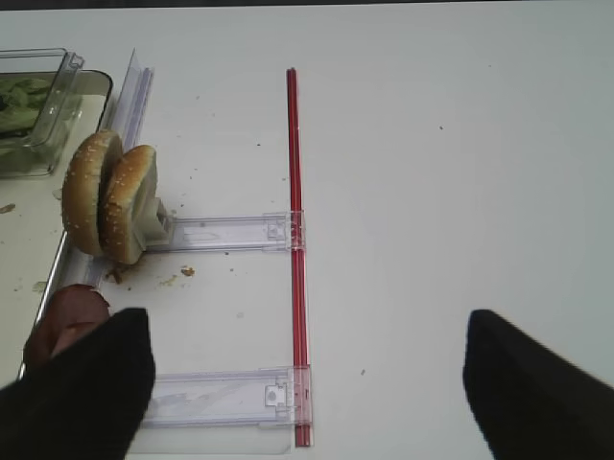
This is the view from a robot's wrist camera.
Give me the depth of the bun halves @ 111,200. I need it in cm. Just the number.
28.2
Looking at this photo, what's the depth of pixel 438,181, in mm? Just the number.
393
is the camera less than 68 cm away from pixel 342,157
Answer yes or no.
yes
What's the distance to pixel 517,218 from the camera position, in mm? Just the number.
369
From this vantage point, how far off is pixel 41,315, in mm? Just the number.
287
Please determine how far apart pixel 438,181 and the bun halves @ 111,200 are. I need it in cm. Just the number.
25.3
